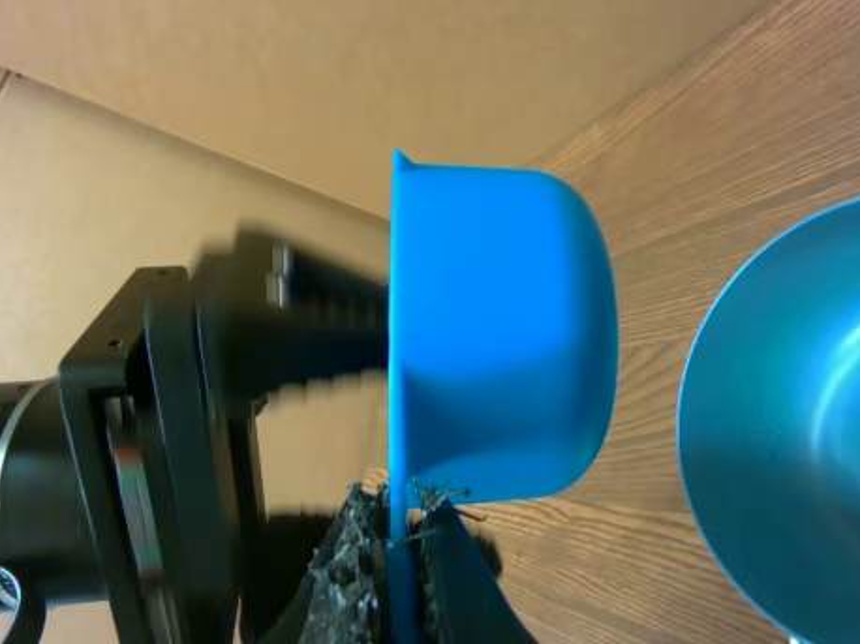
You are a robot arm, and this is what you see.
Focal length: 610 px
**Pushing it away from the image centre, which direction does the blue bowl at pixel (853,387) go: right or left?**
Right

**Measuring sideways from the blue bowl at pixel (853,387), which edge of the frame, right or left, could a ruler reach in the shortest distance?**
Right

